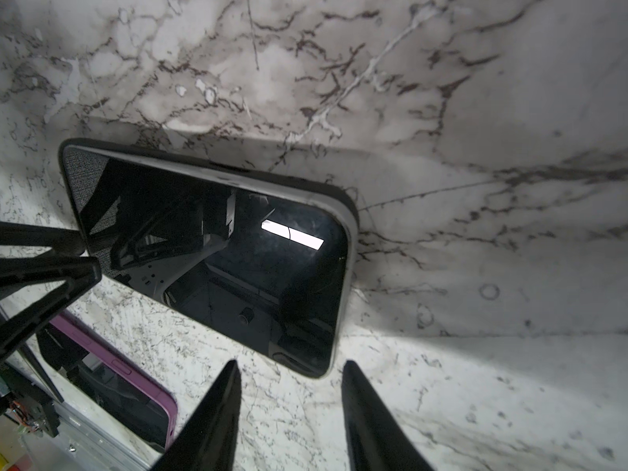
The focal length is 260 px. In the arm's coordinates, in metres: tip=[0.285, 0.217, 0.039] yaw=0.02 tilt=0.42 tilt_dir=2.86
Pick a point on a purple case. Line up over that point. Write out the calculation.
Purple case: pixel (66, 322)
Going straight down, the gripper lands at: (307, 340)
Gap right in the picture ~ -0.206 m
Gap up in the picture ~ -0.061 m, after correcting for the viewing angle (in raw pixels, the point is above the landing spot)
Picture right, in the arm's axes = (cos(yaw), sin(yaw)) = (cos(0.02), sin(0.02)) = (1.000, 0.020)
Picture up, in the arm's axes = (-sin(yaw), cos(yaw)) = (-0.020, 1.000)
Move = gap right * picture right + gap up * picture up = -0.206 * (1.000, 0.020) + (-0.061) * (-0.020, 1.000) = (-0.205, -0.065) m
Goal = tip + move = (0.285, 0.217) + (-0.205, -0.065) = (0.080, 0.152) m
Length of the move = sqrt((-0.205)**2 + (-0.065)**2) = 0.215 m
Lined up before the move (within 0.02 m)? 0.215 >= 0.02, so no
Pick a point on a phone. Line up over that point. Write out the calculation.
Phone: pixel (230, 242)
Going straight down, the gripper lands at: (307, 340)
Gap right in the picture ~ -0.033 m
Gap up in the picture ~ 0.037 m
Picture right, in the arm's axes = (cos(yaw), sin(yaw)) = (cos(0.02), sin(0.02)) = (1.000, 0.020)
Picture up, in the arm's axes = (-sin(yaw), cos(yaw)) = (-0.020, 1.000)
Move = gap right * picture right + gap up * picture up = -0.033 * (1.000, 0.020) + 0.037 * (-0.020, 1.000) = (-0.034, 0.036) m
Goal = tip + move = (0.285, 0.217) + (-0.034, 0.036) = (0.251, 0.253) m
Length of the move = sqrt((-0.034)**2 + 0.036**2) = 0.050 m
Lined up before the move (within 0.02 m)? 0.050 >= 0.02, so no
